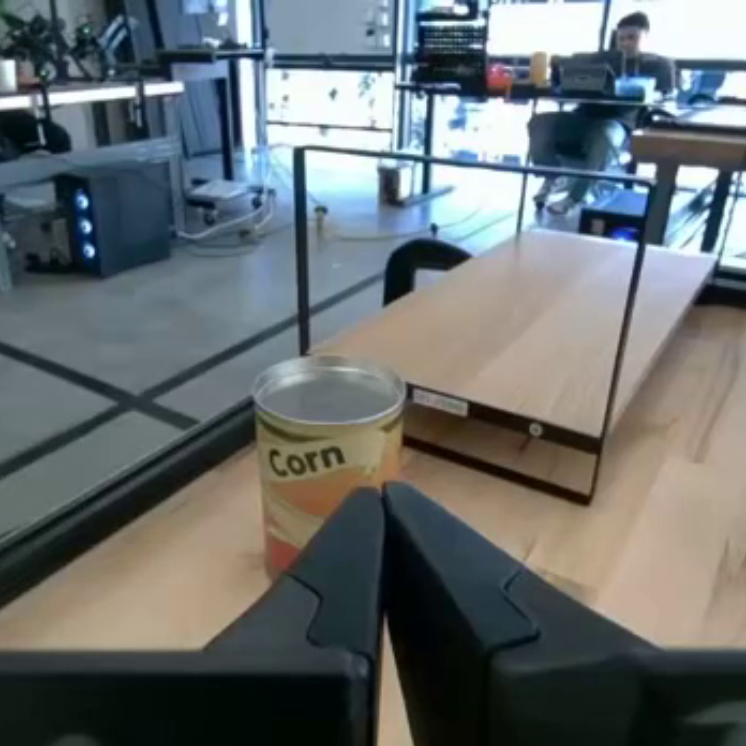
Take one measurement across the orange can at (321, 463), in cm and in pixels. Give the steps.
Real span ≈ 6.1 cm
Edge pixels: (260, 468), (399, 458)
Span in the image = sqrt((399 - 260)^2 + (468 - 458)^2) = 139 px
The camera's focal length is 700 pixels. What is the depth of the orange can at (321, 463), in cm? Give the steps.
Distance = focal length * real span / span in the image = 700 * 6.1 / 139 = 30.7 cm
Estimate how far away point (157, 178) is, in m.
3.29
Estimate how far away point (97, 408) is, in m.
2.12
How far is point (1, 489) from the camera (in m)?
1.74
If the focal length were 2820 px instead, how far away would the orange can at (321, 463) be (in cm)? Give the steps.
Distance = focal length * real span / span in the image = 2820 * 6.1 / 139 = 123.8 cm
